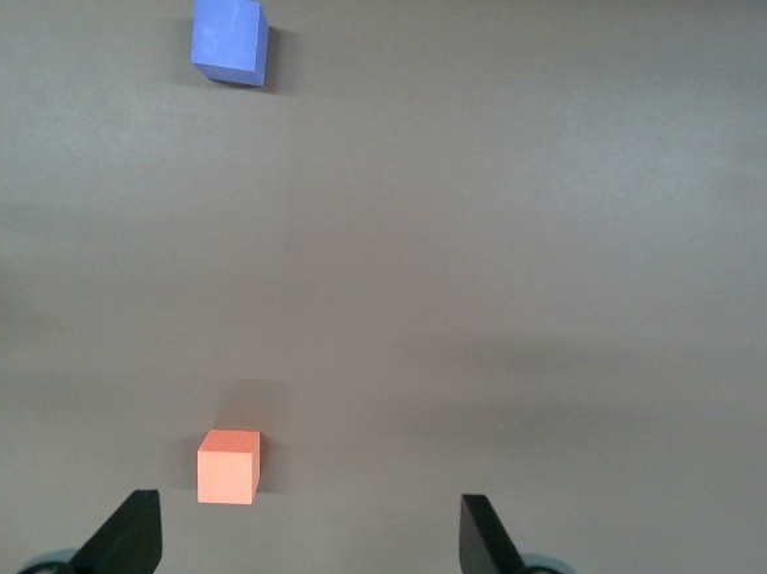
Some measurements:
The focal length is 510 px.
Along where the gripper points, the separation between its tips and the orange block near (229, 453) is 15 in.
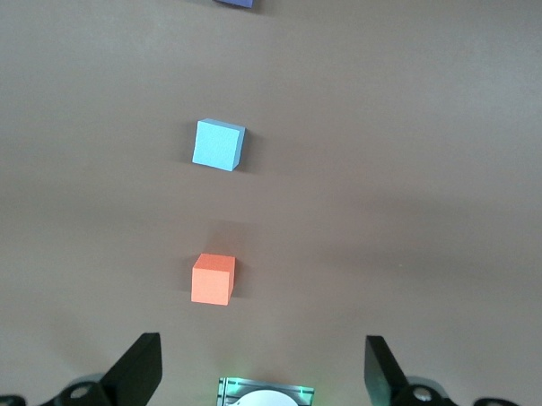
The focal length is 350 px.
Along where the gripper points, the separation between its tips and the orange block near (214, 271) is 15 in.
